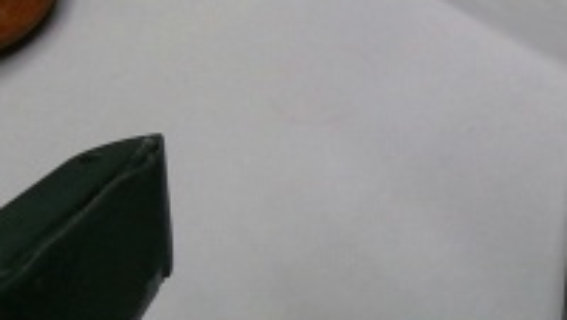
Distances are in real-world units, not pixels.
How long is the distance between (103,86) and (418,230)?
0.448 ft

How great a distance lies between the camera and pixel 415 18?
0.23 metres

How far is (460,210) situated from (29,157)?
0.15 meters

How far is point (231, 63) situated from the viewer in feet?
0.78

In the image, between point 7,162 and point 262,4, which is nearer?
point 7,162

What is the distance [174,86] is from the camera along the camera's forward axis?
0.24 m

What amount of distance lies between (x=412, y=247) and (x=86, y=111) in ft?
0.44

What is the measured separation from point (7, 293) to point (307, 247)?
124mm

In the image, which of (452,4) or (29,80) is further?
(29,80)

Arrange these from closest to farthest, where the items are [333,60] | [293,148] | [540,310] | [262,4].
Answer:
[540,310] < [293,148] < [333,60] < [262,4]

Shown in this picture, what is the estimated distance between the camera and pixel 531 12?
0.22 meters

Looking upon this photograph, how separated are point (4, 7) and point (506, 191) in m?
0.22

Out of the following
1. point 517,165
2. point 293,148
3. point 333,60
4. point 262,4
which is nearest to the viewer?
point 517,165

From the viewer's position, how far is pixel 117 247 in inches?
3.04

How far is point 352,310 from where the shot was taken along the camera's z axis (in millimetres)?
164

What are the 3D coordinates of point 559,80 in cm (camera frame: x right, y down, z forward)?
(9.3, -2.6, 19.4)

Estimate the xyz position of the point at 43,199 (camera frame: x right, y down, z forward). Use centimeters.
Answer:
(-2.5, 0.4, 7.3)

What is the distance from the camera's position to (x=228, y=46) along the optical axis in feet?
0.80

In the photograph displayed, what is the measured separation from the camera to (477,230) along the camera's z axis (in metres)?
0.17

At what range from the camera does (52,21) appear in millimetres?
282

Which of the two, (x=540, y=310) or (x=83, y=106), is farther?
(x=83, y=106)

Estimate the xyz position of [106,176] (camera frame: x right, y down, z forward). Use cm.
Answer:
(-2.0, 0.2, 7.6)
